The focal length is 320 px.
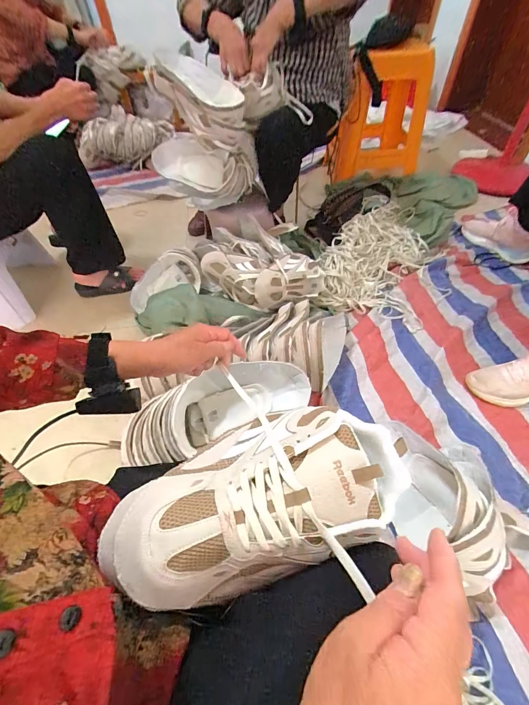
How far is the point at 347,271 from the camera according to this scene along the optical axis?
103.3cm

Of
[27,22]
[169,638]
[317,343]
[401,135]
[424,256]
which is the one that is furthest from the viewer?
[401,135]

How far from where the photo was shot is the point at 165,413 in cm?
59.7

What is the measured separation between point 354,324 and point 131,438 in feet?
2.190

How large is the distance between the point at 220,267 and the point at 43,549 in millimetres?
781

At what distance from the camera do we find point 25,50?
4.339 feet

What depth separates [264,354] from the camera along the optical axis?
27.51 inches

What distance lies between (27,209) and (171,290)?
421mm

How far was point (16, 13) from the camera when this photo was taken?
122.0cm

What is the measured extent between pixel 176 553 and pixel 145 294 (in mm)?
836

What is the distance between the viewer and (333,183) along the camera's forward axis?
58.03 inches

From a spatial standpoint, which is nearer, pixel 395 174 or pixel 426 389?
pixel 426 389

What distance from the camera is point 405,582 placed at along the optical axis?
0.665ft

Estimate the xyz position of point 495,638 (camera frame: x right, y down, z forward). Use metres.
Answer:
(0.362, 0.449, 0.499)

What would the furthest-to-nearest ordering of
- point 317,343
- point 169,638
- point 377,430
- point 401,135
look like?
point 401,135 → point 317,343 → point 377,430 → point 169,638

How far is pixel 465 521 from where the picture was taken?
1.594ft

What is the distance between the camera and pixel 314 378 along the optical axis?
2.335 feet

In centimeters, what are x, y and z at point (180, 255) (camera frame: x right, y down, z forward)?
(-26.6, -30.5, 100.4)

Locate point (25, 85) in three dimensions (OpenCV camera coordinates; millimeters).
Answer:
(-1083, -1212, 1445)

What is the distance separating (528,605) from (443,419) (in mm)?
340

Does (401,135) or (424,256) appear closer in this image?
(424,256)

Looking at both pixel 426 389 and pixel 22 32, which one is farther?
pixel 22 32

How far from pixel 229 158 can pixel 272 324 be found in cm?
51.5
